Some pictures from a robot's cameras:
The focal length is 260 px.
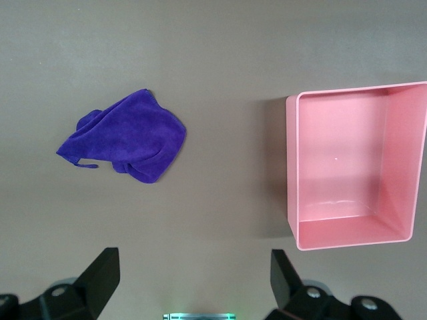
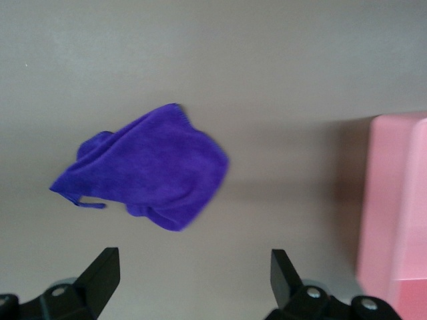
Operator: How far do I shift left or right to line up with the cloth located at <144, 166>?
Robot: Left 9.5 cm
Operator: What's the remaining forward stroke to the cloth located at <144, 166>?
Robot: 23.7 cm
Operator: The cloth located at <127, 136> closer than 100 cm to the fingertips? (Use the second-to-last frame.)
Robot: Yes
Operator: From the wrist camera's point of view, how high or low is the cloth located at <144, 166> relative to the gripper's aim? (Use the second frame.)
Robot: Up 2.5 cm
